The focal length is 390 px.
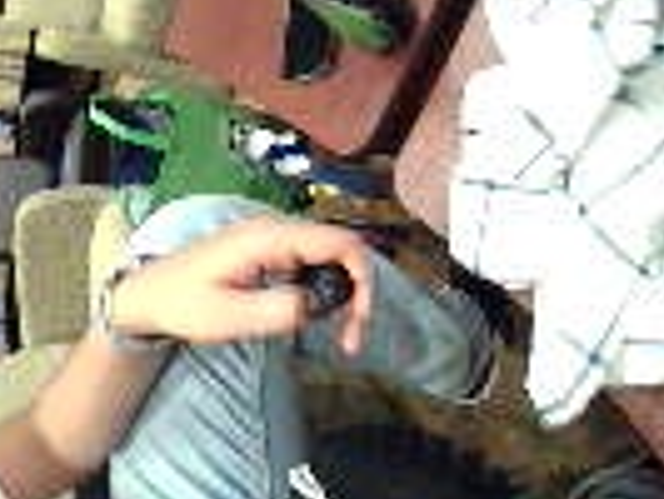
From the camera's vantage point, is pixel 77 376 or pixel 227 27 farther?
pixel 227 27

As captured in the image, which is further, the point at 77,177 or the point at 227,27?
the point at 77,177

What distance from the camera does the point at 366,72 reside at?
12.78 inches

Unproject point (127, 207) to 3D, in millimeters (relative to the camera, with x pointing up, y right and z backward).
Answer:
(112, -495, -858)

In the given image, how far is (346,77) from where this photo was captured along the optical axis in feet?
1.12

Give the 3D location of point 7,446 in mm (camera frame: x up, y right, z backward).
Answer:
(-187, -300, -252)

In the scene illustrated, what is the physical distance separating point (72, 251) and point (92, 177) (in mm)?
637

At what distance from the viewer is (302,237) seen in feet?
0.71

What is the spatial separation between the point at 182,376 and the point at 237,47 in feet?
1.40

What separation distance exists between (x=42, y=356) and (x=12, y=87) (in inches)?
97.70

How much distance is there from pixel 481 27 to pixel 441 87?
0.182 ft

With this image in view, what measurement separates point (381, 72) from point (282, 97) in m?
0.14

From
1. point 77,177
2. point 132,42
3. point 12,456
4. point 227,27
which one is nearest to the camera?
point 12,456

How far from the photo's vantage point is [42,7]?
106.7 centimetres

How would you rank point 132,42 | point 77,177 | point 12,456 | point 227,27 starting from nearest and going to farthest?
point 12,456 → point 227,27 → point 132,42 → point 77,177

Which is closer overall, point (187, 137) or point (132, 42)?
point (187, 137)

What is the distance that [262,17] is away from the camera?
17.36 inches

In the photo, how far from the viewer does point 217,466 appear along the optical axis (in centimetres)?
28.4

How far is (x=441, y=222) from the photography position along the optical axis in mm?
286

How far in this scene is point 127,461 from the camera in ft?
0.95

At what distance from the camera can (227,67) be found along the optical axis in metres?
0.50

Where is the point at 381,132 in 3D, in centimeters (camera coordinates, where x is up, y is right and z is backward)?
(10.0, 4.4, -32.6)

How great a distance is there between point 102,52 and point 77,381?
1.01m
